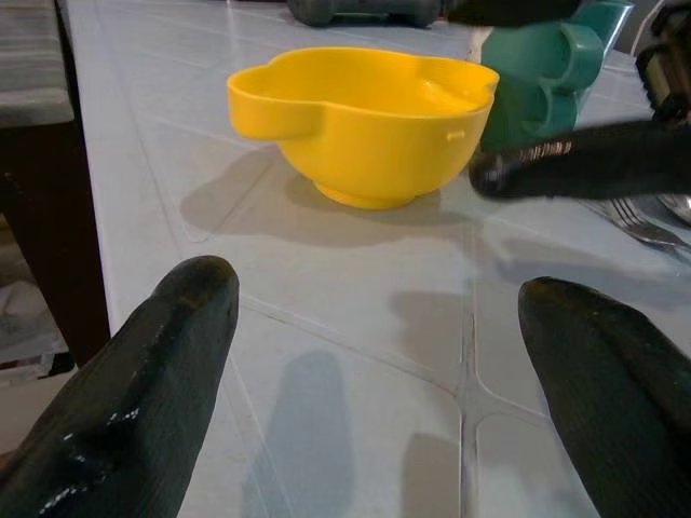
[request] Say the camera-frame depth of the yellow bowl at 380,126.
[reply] It's roughly 17.1 centimetres from the lens.
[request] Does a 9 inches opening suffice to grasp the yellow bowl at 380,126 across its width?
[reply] Yes
